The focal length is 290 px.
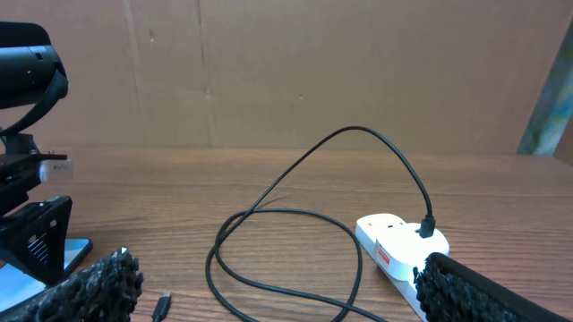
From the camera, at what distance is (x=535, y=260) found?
341mm

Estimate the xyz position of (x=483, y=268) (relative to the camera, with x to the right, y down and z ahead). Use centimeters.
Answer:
(22.9, 12.5, 33.1)

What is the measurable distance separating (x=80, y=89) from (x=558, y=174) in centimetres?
95.4

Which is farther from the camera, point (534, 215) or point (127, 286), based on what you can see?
point (534, 215)

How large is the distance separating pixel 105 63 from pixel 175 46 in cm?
15.1

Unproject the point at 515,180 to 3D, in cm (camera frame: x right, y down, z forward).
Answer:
(41.7, 3.7, 51.8)

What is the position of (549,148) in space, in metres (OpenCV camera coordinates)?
(0.567, -0.025, 0.615)

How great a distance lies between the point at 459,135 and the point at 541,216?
0.769 feet

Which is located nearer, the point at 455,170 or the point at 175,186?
the point at 175,186

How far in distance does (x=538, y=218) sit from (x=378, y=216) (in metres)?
0.249

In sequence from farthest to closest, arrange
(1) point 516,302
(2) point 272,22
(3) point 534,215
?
(2) point 272,22 → (3) point 534,215 → (1) point 516,302

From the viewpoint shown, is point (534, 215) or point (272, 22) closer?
point (534, 215)

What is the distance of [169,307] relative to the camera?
0.931 feet

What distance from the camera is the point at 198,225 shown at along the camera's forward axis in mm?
398

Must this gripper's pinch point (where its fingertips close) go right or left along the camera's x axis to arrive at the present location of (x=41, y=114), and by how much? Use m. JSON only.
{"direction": "left", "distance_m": 0.218}

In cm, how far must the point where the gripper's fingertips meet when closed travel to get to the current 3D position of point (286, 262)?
25.9

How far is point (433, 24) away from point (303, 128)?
12.06 inches

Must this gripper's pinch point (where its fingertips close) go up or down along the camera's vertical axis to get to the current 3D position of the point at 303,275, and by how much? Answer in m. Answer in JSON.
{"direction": "down", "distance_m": 0.093}

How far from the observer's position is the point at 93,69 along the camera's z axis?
58.0 centimetres

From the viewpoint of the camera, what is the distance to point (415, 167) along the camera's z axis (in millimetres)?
559

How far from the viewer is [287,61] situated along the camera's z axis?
0.562 m

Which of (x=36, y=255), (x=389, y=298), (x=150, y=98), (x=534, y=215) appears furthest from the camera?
(x=150, y=98)

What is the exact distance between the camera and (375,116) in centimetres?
60.1

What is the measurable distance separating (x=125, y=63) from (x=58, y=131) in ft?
0.774

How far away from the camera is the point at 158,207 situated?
0.434 metres

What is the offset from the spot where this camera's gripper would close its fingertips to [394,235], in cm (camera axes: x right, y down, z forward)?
(11.4, 4.3, 20.3)

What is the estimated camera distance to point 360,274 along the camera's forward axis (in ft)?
1.049
